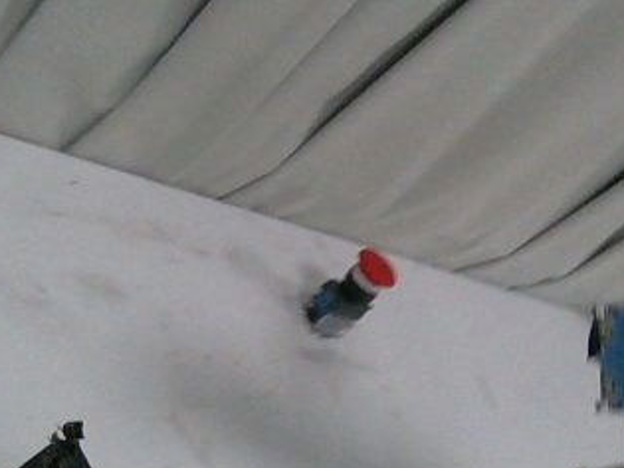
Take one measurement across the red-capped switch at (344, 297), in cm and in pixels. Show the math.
Real size ≈ 8.3 cm
Edge pixels: (312, 330), (385, 257)
Size in pixels = sqrt((385 - 312)^2 + (330 - 257)^2) = 103 px
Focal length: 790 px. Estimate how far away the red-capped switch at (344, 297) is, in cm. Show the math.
Distance = focal length * real size / size in pixels = 790 * 8.3 / 103 = 63.7 cm
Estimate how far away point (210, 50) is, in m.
0.502
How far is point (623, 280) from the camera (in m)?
0.977
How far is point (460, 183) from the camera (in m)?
0.733
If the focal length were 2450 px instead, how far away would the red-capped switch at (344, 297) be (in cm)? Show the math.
Distance = focal length * real size / size in pixels = 2450 * 8.3 / 103 = 197.4 cm
